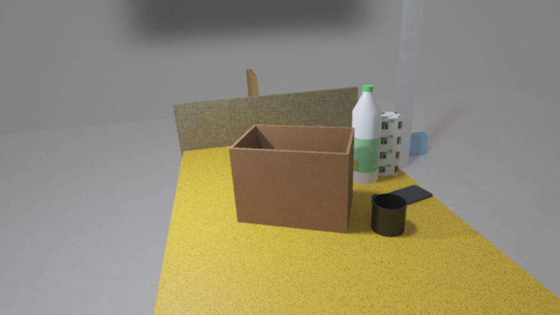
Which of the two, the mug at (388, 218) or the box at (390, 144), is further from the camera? the box
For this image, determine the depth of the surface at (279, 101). about 1.501 meters
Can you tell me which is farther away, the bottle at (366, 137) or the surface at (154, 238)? the surface at (154, 238)
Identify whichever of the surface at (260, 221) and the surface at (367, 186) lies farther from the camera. the surface at (367, 186)
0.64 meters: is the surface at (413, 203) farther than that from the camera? yes
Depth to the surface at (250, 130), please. about 1.015 meters
